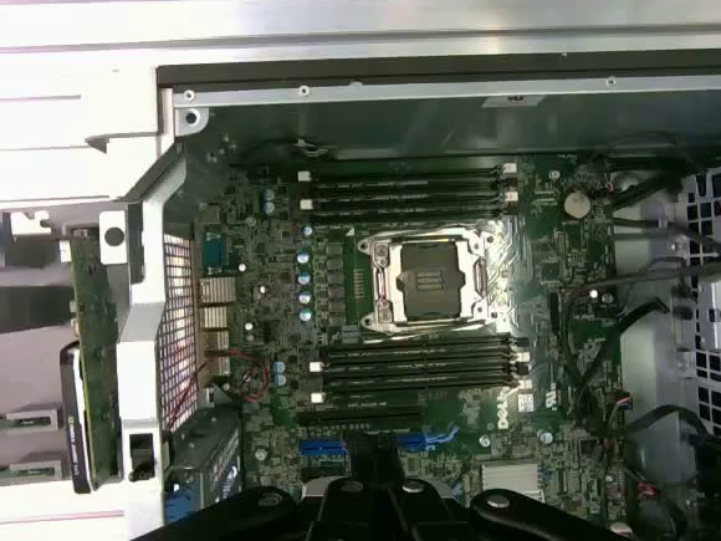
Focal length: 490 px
* **less depth (the surface at (190, 210) vs the surface at (686, 379)):** the surface at (190, 210)
* **distance camera to the surface at (39, 265):** 35.6 centimetres
* **the surface at (119, 531) depth estimate:** 36.6 centimetres
* **camera depth of the surface at (501, 183):** 35.8 centimetres
* **lens-to-surface at (582, 425) distance:** 36.7 centimetres
* **depth reading for the surface at (419, 223):** 36.3 centimetres
